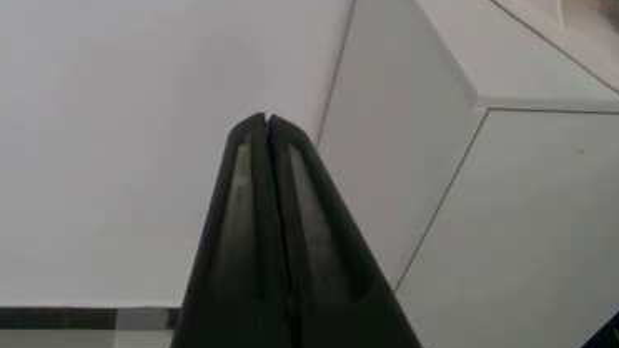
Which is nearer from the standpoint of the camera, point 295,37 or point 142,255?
point 295,37

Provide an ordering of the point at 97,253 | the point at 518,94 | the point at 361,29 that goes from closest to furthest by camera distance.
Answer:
the point at 518,94 → the point at 361,29 → the point at 97,253

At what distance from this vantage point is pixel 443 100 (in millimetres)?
388

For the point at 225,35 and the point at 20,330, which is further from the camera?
the point at 20,330

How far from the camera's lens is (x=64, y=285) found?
0.839 metres

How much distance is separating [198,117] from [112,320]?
464 millimetres

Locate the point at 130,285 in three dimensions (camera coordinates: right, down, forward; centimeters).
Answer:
(-29.2, 18.2, 86.5)

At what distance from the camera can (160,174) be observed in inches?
27.75

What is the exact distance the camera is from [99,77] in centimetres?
58.8

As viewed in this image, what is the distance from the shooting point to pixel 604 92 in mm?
369

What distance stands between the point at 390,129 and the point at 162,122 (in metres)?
0.297

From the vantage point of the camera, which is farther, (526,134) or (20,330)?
(20,330)

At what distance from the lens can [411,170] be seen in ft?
1.446

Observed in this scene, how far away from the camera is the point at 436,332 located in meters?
0.538

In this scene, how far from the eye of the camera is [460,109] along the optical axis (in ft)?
1.195

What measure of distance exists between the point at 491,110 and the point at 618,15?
16.7 cm

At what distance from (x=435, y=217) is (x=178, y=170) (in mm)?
398

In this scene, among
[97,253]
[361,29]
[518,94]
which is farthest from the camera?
[97,253]

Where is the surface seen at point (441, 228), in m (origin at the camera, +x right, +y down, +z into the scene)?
(0.093, 0.039, 0.415)

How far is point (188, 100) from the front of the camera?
631 millimetres

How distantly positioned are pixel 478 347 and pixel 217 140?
368 millimetres

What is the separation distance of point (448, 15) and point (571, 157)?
0.427ft

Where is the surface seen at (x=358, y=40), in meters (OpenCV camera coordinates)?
(0.047, -0.134, 0.557)
